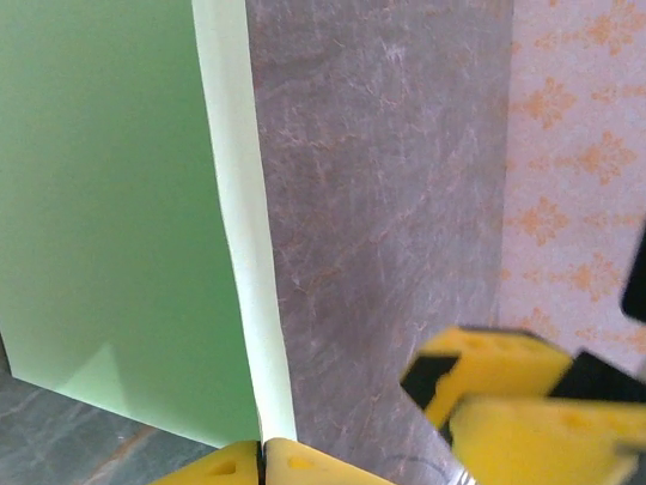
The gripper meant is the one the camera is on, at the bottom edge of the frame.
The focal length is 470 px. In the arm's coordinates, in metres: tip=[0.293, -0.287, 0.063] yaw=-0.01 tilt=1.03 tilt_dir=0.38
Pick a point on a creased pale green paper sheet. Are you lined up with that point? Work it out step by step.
Creased pale green paper sheet: at (77, 116)
Spot straight below the gripper: (111, 413)
Offset right in the picture ≈ -0.026 m
Offset up in the picture ≈ 0.065 m
Picture right, in the arm's axes = (cos(yaw), sin(yaw)) = (cos(-0.01), sin(-0.01)) = (1.000, -0.010)
Picture up, in the arm's axes = (-sin(yaw), cos(yaw)) = (0.010, 1.000)
Move = offset right × picture right + offset up × picture up = -0.026 × (1.000, -0.010) + 0.065 × (0.010, 1.000) = (-0.025, 0.065) m
New position = tip + move = (0.293, -0.287) + (-0.025, 0.065) = (0.268, -0.222) m
Length of the move = √((-0.025)² + 0.065²) = 0.070 m
Lined up (within 0.02 m)? 0.070 ≥ 0.02, so no
